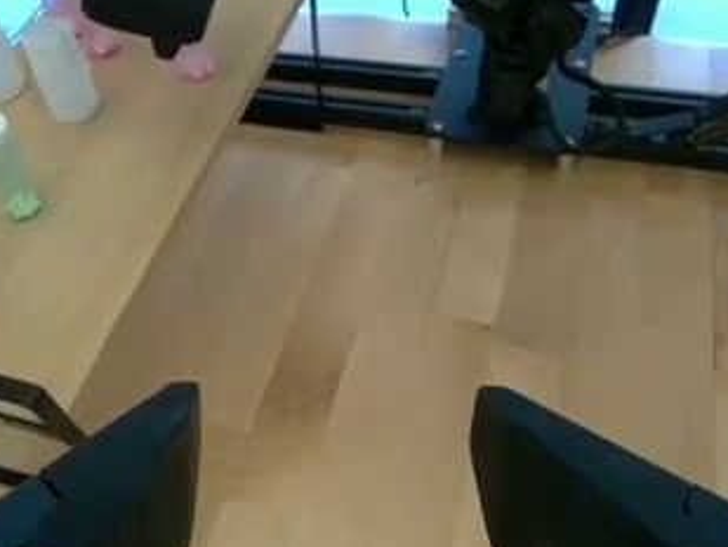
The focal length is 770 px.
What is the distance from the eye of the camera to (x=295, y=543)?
0.45m

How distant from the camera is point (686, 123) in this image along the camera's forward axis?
62.5cm

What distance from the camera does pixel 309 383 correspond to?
1.721ft

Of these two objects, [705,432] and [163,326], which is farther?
[163,326]

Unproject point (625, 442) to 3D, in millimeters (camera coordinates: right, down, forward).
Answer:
(160, 105, 493)

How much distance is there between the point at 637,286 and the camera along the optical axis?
571 millimetres

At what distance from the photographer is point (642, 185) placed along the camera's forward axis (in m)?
0.64

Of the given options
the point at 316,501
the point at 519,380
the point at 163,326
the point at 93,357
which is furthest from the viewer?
the point at 163,326

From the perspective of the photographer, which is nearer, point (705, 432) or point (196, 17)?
point (196, 17)

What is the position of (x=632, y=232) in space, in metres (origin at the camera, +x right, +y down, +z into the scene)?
(0.200, -0.031, 0.605)

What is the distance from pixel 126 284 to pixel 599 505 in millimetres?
356

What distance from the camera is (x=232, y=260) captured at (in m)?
0.60

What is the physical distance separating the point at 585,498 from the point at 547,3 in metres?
0.55

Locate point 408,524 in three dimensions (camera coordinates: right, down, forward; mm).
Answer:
(25, 151, 460)

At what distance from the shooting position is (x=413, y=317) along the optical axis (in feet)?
1.83

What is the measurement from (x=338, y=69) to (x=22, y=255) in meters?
0.39

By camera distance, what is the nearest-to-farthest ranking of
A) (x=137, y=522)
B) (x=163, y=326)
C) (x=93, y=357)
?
(x=137, y=522) < (x=93, y=357) < (x=163, y=326)

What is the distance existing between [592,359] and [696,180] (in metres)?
0.20

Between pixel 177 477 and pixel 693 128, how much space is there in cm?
61.4

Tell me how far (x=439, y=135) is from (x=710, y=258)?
22.5 centimetres

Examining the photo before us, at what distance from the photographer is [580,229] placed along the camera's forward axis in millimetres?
608

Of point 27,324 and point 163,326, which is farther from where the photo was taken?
point 163,326

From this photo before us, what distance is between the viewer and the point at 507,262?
1.928 ft
